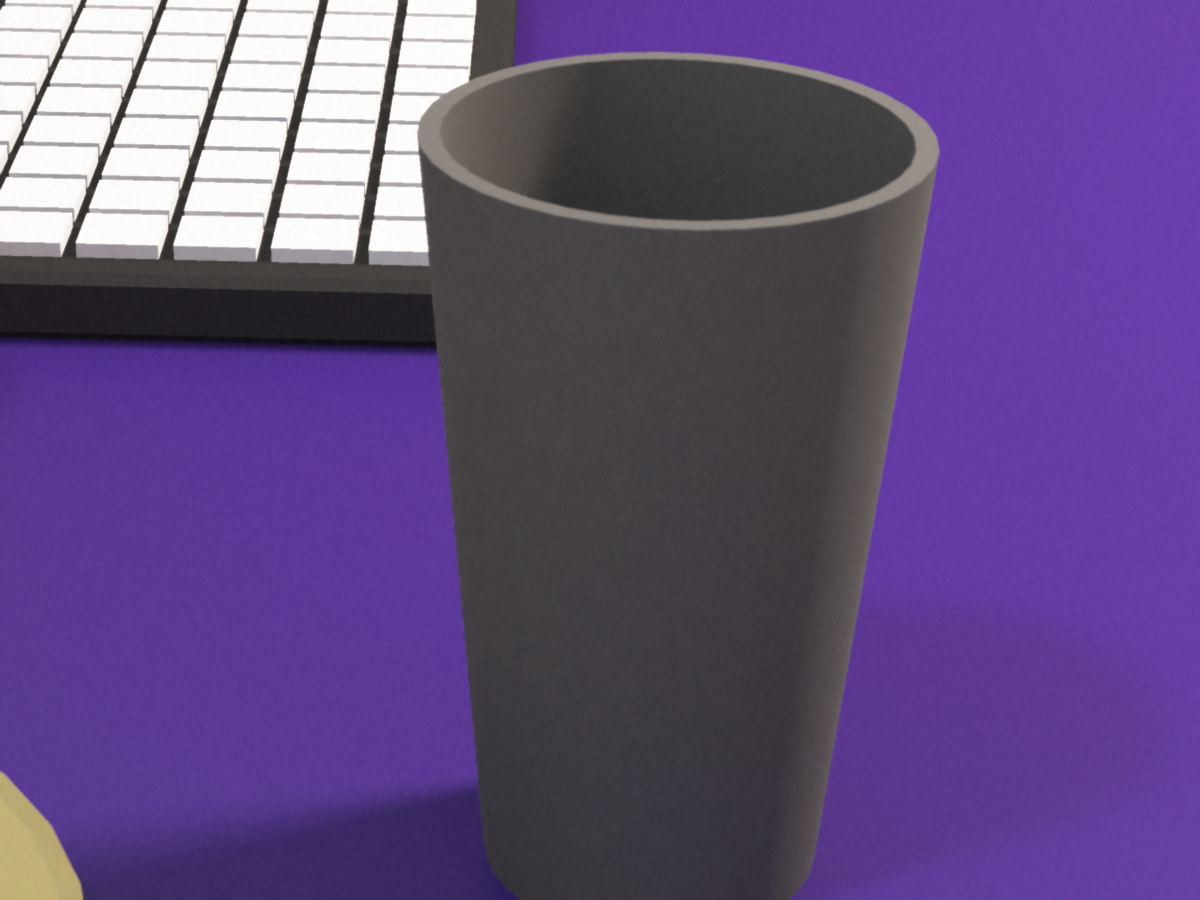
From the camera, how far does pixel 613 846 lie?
0.446 meters

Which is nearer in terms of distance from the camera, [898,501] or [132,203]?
[898,501]

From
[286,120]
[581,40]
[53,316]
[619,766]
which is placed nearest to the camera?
[619,766]

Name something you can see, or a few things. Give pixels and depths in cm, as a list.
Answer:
- cup (665, 449): 41.3 cm

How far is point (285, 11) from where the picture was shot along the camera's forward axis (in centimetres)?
77.3

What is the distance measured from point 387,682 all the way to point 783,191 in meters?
0.111

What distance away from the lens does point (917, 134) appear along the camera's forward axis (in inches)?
16.96

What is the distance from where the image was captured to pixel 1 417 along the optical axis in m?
0.602

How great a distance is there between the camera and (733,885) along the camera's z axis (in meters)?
0.452

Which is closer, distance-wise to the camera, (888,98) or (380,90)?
(888,98)

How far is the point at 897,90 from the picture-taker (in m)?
0.785

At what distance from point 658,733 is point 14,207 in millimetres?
265

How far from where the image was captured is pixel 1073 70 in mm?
802

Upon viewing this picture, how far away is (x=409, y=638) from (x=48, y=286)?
14.0 centimetres

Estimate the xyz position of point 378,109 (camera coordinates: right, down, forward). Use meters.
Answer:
(-0.049, -0.075, 0.715)

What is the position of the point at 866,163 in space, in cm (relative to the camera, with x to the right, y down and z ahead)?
(3.6, -3.9, 44.6)

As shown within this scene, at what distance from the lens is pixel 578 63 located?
17.86 inches

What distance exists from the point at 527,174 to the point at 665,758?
0.274ft
